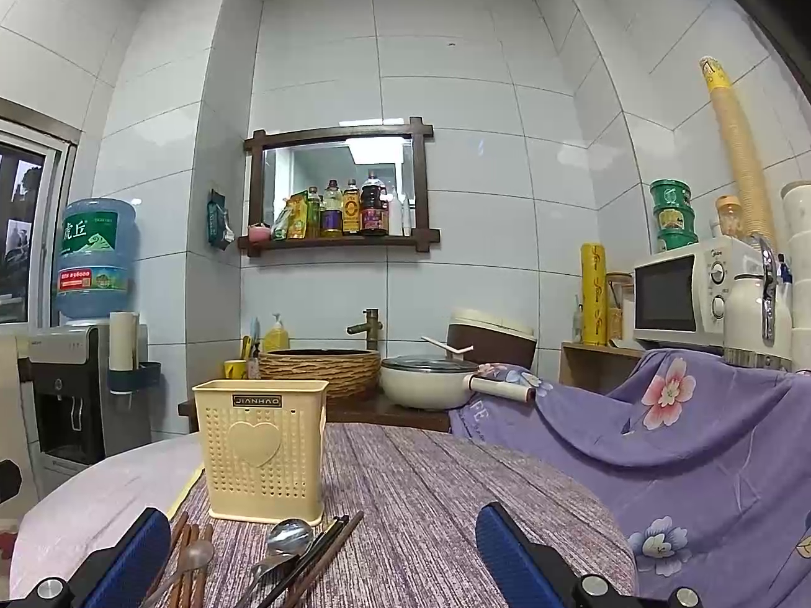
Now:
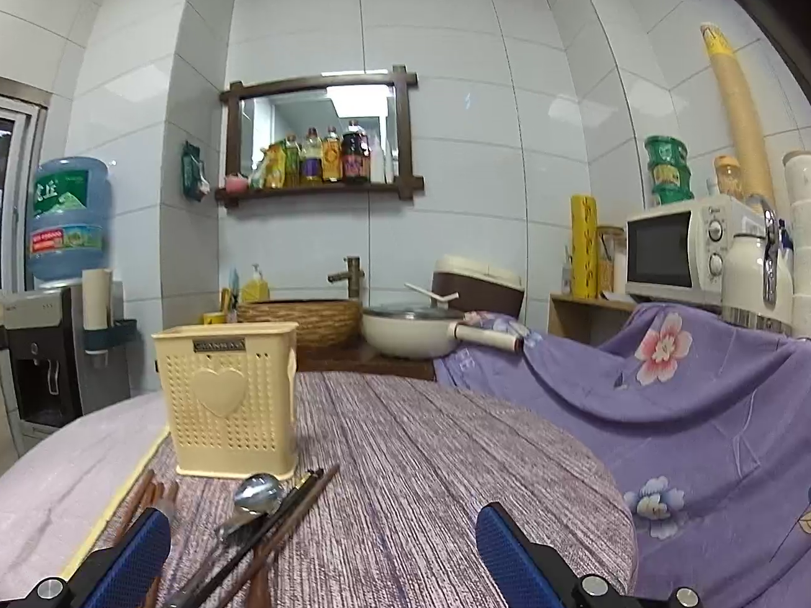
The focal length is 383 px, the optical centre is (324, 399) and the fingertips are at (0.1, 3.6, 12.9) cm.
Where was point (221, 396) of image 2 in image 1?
[256, 448]
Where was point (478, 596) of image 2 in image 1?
out of view
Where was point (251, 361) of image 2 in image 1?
[286, 416]
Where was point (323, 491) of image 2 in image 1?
[349, 536]
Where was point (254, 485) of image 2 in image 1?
[287, 530]
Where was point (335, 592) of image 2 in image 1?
out of view
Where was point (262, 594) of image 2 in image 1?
out of view
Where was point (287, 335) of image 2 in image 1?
[320, 394]
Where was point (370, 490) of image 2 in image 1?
[392, 535]
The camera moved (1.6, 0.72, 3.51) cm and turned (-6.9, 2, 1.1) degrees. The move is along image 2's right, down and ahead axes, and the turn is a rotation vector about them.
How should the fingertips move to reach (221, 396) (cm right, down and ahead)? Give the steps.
In image 1: (256, 448)
Lens distortion: too large to triangulate
Estimated depth ≈ 35.9 cm
Right of the camera ≈ -9.9 cm
Down from the camera ≈ -0.3 cm
From the fingertips = (right, down, depth) - fingertips = (-9.9, -0.3, 35.9) - (0.1, 3.6, 12.9) = (-10.0, -3.9, 23.0) cm
Between the fingers? no
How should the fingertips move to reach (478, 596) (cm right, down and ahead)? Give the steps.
In image 1: out of view, so can't triangulate
Estimated depth ≈ 21.6 cm
Right of the camera ≈ 10.3 cm
Down from the camera ≈ 13.2 cm
From the fingertips = (right, down, depth) - fingertips = (10.3, 13.2, 21.6) - (0.1, 3.6, 12.9) = (10.2, 9.6, 8.7) cm
Between the fingers? no
